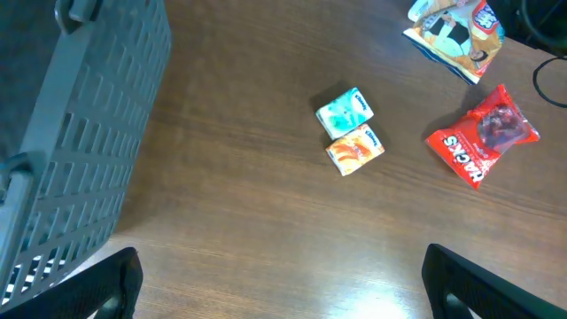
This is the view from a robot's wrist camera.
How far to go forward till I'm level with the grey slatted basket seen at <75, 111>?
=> 0.140 metres
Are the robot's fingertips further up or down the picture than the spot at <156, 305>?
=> up
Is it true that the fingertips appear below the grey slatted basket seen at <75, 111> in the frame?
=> yes
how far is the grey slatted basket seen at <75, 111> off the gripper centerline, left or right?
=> left 0.159 metres
